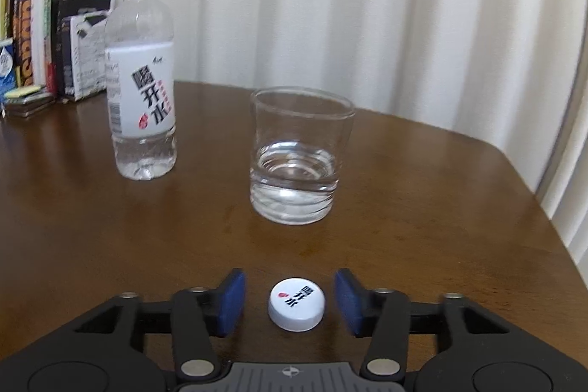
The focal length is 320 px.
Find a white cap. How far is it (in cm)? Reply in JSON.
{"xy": [296, 300], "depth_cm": 16.1}
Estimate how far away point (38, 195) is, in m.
0.229
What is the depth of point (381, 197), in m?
0.278
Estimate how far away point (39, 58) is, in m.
0.427
